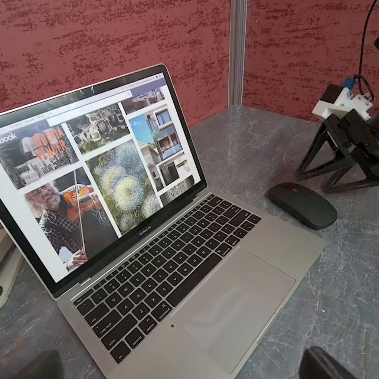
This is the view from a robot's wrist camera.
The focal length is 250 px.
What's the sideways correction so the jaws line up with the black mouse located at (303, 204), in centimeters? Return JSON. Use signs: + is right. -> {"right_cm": 19.3}
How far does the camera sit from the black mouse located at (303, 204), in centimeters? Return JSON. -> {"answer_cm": 39.6}
